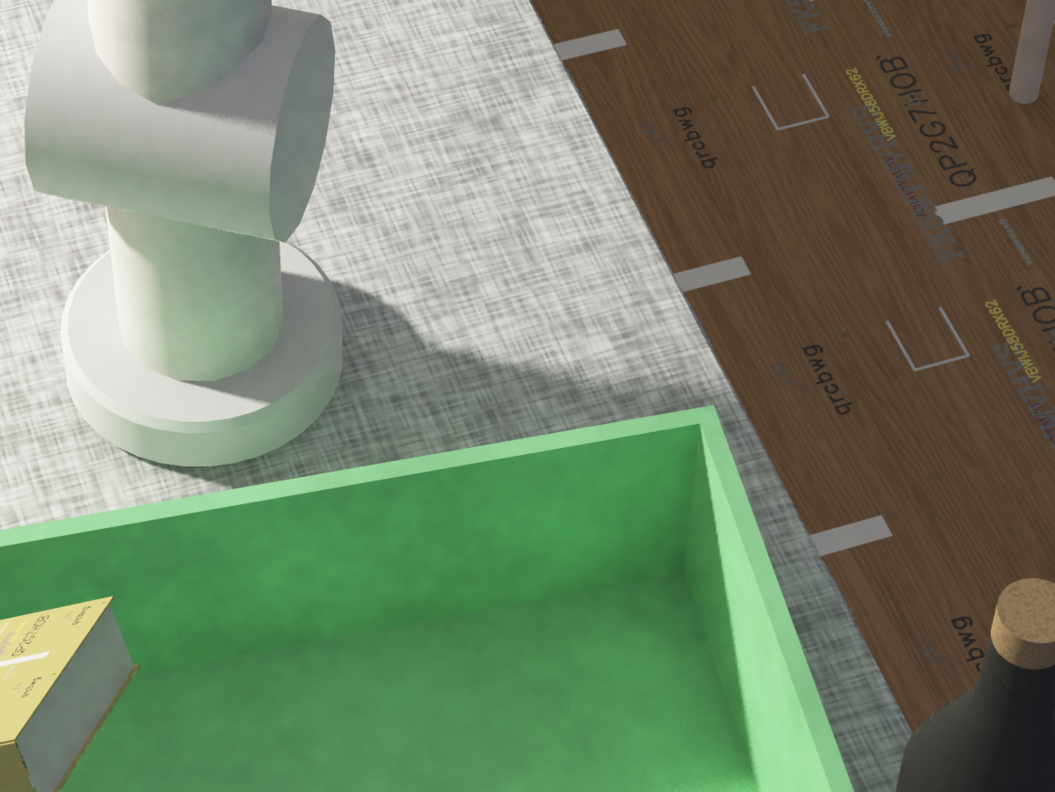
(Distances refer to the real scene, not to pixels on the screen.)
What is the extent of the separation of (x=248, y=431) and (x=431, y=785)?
0.217 m

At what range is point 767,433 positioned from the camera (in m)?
2.761

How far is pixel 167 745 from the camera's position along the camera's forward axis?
1500 mm

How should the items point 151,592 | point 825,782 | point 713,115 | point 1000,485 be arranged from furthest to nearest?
point 713,115, point 1000,485, point 151,592, point 825,782

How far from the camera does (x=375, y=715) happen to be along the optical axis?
1.514 meters

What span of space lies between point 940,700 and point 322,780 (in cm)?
118.0

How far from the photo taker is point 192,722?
1.509m

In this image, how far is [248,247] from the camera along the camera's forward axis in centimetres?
154.4

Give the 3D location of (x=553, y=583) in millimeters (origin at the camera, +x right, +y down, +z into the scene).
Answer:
(13, 92, 1552)

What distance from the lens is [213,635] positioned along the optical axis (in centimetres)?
151.7

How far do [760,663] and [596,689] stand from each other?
11.3 cm

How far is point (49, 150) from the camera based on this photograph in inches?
58.14

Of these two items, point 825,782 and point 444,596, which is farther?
point 444,596

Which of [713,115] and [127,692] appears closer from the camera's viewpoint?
[127,692]

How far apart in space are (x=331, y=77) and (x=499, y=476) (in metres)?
0.218

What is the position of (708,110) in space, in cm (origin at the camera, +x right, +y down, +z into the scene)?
(17.1, -27.0, 301.1)

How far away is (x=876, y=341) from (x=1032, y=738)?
1612 millimetres

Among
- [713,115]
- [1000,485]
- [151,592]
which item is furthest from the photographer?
[713,115]

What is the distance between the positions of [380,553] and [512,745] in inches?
4.35

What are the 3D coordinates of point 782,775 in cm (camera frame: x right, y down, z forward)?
(11.5, 17.2, 144.0)

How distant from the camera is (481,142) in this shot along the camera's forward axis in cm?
176.3

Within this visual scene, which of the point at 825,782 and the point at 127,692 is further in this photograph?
the point at 127,692

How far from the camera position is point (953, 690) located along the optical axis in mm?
2593
